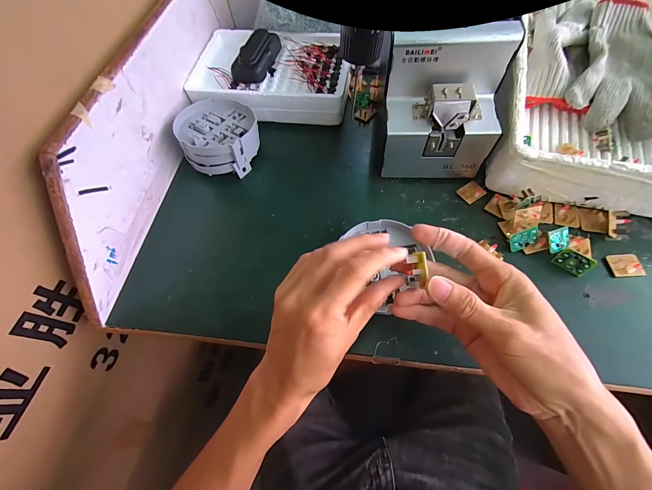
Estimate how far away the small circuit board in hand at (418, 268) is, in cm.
21.0
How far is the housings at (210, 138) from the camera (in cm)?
39.3
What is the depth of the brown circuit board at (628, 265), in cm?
29.6
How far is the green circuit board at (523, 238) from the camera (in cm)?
30.8
